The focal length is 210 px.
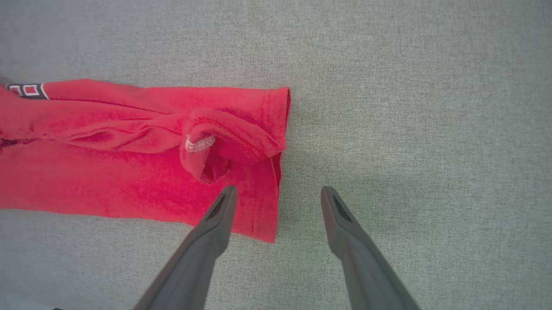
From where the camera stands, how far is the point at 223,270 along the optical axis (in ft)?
0.556

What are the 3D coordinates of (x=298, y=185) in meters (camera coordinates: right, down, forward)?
(0.018, 0.023, 0.164)

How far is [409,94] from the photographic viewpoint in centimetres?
16.0

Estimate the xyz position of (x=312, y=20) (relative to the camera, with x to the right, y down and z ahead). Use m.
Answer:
(0.032, -0.114, 0.177)

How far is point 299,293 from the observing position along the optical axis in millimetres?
160

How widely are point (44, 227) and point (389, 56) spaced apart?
1.146ft

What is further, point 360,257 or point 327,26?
point 327,26

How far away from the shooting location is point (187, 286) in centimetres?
6.1

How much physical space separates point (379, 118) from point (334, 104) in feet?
0.116

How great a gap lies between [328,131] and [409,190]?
7.3cm

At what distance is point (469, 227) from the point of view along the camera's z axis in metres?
0.149

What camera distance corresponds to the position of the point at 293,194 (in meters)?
0.165

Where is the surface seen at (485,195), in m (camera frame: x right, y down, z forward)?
(0.153, 0.029, 0.149)

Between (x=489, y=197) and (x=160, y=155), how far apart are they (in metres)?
0.250

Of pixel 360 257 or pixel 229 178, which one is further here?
pixel 229 178

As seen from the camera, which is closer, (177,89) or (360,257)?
(360,257)

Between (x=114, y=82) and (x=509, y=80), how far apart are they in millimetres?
315

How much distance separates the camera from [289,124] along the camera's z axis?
168 mm

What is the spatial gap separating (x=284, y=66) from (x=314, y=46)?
0.030 m

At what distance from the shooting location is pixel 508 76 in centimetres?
15.4

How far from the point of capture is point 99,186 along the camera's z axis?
0.177m
